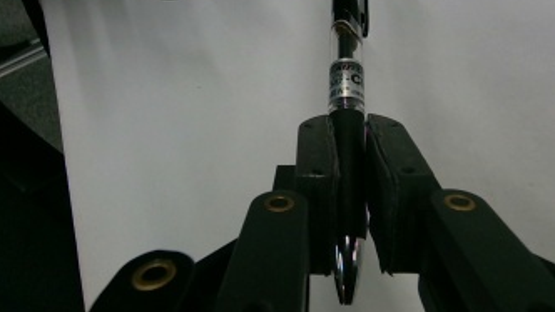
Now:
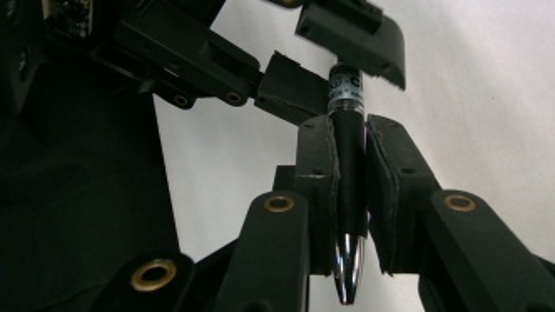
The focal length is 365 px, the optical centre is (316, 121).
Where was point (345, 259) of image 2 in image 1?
moved
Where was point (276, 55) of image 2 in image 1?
moved
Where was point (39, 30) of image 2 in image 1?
moved
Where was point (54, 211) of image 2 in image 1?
out of view
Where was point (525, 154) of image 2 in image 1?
out of view
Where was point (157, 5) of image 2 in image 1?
moved
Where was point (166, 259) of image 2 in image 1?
on the gripper
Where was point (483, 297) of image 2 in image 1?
on the gripper
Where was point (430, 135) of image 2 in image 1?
hidden
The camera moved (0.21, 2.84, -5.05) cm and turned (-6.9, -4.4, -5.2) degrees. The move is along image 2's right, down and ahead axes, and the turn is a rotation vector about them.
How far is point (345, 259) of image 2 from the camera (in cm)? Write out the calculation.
Match in image 1: it moved, so can't triangulate
Depth ≈ 7.8 cm
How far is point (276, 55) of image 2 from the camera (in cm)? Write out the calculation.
Match in image 1: it moved, so can't triangulate
Depth ≈ 14.1 cm
